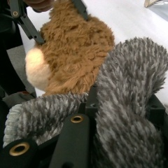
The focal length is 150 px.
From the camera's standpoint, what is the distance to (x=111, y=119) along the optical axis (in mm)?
69

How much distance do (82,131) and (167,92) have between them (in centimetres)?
19.4

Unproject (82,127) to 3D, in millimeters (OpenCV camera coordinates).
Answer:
(-1, 19, 67)

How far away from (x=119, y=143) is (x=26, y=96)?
0.391m

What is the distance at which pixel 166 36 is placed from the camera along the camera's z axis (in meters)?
0.274

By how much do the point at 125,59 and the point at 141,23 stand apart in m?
0.276

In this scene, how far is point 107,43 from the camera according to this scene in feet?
0.601

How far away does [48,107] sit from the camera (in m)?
0.102

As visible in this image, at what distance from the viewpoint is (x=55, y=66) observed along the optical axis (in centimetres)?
18.2

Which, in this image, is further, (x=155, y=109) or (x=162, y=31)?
(x=162, y=31)

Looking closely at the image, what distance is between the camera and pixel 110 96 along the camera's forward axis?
0.078 m

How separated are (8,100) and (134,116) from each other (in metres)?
0.405

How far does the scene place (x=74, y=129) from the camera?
66 mm

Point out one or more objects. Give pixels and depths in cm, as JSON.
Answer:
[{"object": "grey plush", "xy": [130, 80], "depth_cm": 8.1}, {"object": "bear", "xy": [74, 45], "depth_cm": 18.1}]

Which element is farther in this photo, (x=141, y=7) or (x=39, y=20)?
(x=39, y=20)

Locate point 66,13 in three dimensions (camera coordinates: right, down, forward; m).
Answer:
(-0.022, -0.091, 0.200)

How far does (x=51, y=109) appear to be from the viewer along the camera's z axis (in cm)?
10.1

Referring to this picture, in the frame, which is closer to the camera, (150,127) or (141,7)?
(150,127)
